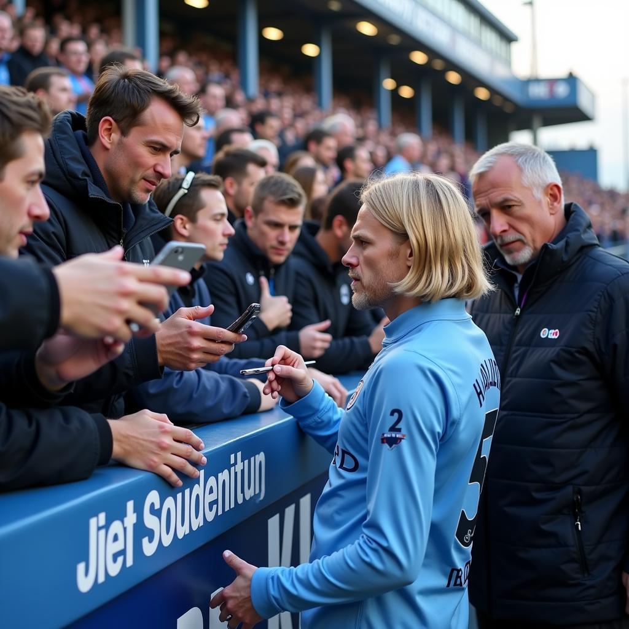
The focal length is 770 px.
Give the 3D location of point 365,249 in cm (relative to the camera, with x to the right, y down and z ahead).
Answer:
(13, -16, 194)

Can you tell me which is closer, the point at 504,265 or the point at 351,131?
the point at 504,265

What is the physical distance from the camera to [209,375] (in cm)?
248

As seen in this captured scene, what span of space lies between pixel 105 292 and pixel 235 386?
137 cm

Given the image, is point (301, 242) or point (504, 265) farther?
point (301, 242)

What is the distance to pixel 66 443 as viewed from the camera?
1610 mm

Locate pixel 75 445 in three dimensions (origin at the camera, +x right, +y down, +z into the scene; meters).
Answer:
(-0.51, 0.28, 1.63)

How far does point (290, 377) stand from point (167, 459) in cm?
53

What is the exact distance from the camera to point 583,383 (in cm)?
246

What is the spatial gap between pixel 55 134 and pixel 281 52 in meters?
23.1

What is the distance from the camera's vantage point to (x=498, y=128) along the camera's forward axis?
3881cm

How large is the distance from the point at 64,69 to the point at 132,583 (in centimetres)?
661

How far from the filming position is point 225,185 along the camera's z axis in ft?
15.7

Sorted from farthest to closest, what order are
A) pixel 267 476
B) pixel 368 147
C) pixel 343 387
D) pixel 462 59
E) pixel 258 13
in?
pixel 462 59, pixel 258 13, pixel 368 147, pixel 343 387, pixel 267 476

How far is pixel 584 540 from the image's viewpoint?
2426 mm

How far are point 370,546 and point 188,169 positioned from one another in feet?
14.5

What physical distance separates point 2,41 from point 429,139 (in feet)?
67.5

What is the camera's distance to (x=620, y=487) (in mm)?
2492

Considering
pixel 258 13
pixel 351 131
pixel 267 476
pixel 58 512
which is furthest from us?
pixel 258 13

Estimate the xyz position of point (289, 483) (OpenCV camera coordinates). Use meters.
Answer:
(-0.08, 0.57, 2.59)

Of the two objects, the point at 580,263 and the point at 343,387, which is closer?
the point at 580,263

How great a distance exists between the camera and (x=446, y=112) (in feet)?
124

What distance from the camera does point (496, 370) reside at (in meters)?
2.03
